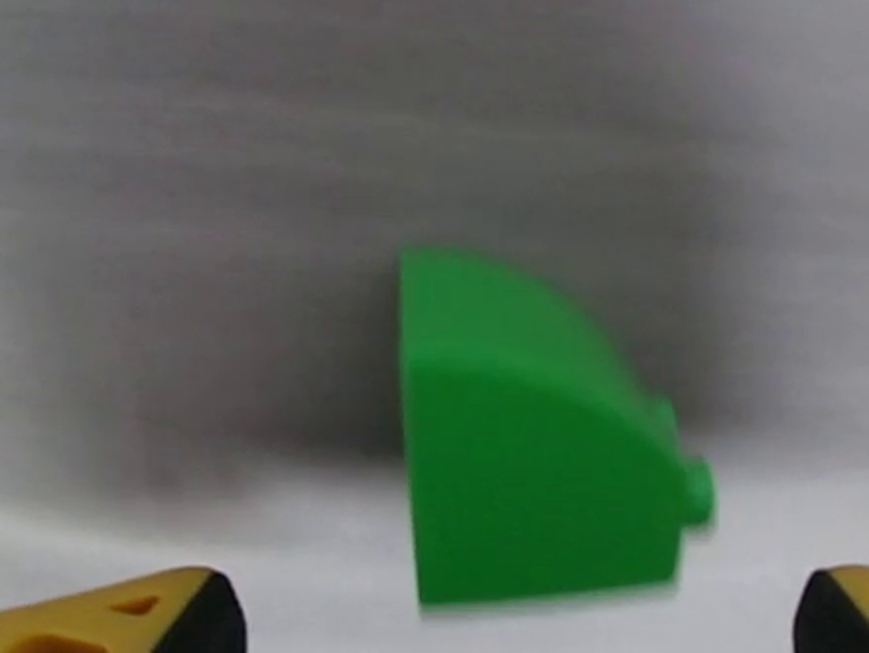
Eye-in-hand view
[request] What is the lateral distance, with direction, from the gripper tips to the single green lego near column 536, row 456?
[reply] Right 0.2 cm.
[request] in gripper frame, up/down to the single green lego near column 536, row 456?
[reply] Up 3.2 cm.
